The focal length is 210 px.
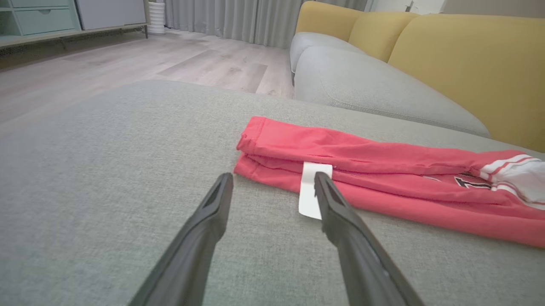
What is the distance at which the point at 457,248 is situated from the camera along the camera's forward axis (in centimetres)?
16.8

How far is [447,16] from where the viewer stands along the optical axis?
1008 millimetres

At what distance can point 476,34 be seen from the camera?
2.552 feet

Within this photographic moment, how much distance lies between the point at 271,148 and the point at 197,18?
3829 millimetres

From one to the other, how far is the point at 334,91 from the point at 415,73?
2.683ft

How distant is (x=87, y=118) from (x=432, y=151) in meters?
0.42

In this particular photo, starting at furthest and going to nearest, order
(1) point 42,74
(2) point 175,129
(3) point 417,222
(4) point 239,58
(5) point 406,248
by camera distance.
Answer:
(4) point 239,58 → (1) point 42,74 → (2) point 175,129 → (3) point 417,222 → (5) point 406,248

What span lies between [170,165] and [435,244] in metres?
0.24

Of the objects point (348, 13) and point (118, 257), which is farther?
point (348, 13)

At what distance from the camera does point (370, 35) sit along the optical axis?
1.79 m

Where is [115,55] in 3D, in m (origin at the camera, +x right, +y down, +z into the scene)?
(-1.329, -0.916, 1.707)

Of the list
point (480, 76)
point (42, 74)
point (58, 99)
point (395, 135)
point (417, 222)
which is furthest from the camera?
point (42, 74)

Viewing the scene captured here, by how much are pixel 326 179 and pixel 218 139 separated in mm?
169

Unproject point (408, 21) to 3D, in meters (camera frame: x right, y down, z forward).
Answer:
(0.895, -0.935, 1.331)

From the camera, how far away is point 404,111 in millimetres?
589

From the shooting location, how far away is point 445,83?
89.3cm

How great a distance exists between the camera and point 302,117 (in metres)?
0.32

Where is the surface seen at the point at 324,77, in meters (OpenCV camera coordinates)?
(0.188, -0.309, 0.752)

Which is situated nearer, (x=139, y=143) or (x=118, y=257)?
(x=118, y=257)

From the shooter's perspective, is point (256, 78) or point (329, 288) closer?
point (329, 288)

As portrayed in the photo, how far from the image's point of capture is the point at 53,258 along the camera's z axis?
4.88 inches

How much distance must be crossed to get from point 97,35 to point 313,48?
224.9 cm

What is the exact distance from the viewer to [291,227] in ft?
0.54
